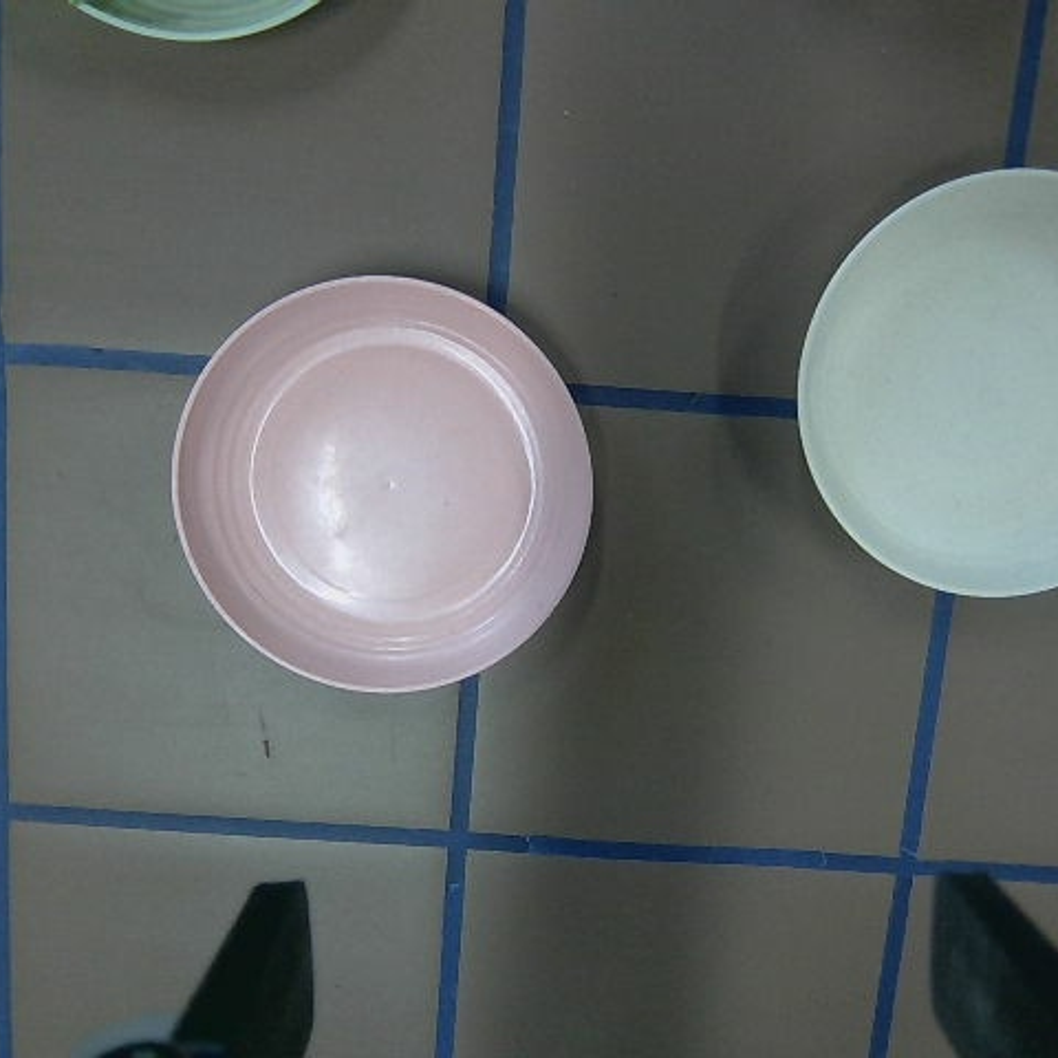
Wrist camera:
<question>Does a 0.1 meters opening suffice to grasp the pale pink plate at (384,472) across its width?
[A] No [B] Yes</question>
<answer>A</answer>
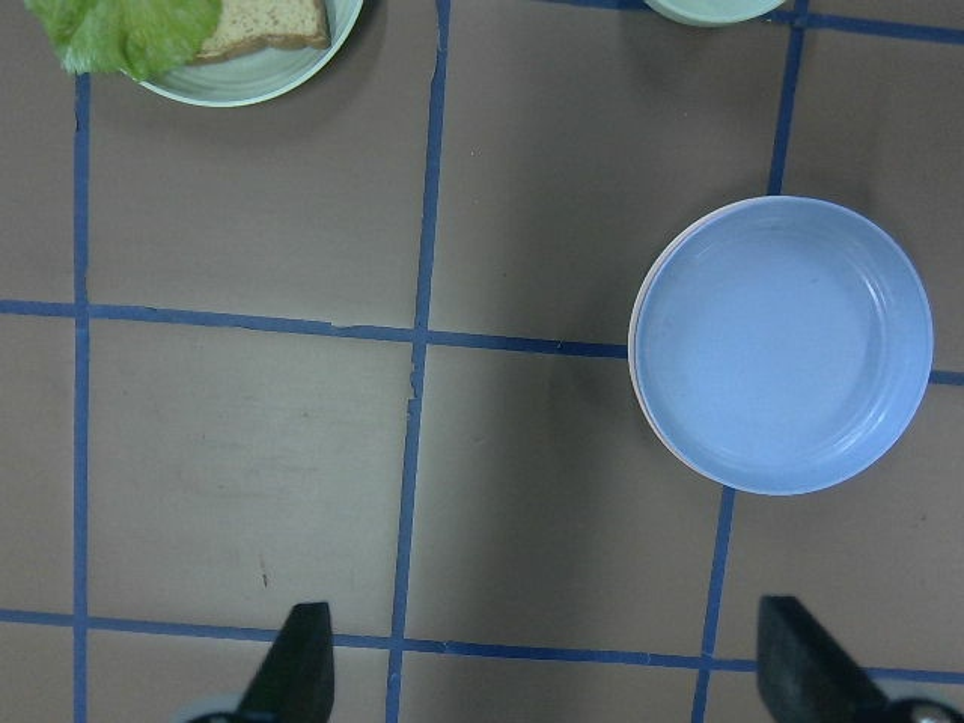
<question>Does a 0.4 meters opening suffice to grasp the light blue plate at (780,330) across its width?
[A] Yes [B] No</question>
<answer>A</answer>
